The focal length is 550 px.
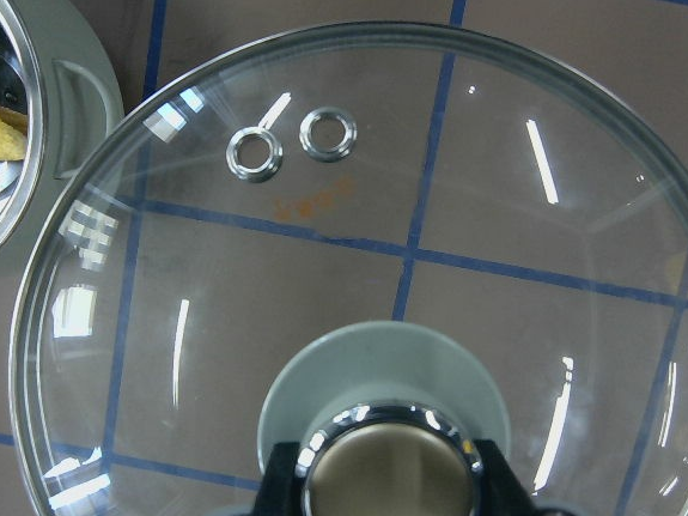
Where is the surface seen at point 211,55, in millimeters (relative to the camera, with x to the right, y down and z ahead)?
(-107, -164, 449)

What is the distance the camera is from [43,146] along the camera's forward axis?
33.1cm

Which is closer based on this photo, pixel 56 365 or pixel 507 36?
pixel 56 365

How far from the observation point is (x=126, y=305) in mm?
205

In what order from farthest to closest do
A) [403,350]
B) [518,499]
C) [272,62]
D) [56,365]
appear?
[56,365], [272,62], [403,350], [518,499]

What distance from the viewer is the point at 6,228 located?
33.9 centimetres

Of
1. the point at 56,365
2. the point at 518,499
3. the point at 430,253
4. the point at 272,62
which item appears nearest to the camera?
the point at 518,499

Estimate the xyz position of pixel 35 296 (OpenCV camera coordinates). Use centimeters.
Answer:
(-9.8, 1.2, 17.6)

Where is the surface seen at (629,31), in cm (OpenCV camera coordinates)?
(22.5, -17.8, 43.5)

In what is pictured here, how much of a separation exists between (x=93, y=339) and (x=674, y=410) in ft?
0.690

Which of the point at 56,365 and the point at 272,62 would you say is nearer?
the point at 272,62

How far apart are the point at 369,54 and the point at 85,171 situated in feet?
0.306

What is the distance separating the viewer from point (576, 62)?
1.444ft

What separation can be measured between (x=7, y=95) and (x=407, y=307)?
0.352 meters

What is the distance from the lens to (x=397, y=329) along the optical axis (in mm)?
144

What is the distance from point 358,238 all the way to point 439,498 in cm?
27.5

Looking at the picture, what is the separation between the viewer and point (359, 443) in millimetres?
122

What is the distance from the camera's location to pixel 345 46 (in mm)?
169

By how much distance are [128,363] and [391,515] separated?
5.10 inches

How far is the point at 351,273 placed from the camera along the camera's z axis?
15.78 inches

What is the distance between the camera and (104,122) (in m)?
0.373

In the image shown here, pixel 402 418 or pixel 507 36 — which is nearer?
pixel 402 418

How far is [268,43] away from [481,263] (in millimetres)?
316
